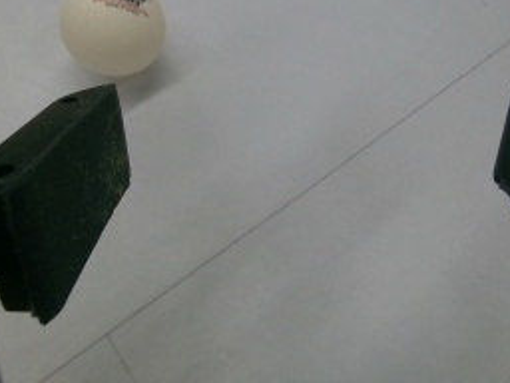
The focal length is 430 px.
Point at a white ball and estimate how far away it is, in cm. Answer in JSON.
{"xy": [110, 14], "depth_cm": 15.2}
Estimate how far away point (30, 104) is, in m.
0.173
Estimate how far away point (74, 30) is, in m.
0.154
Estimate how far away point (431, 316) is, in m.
0.149
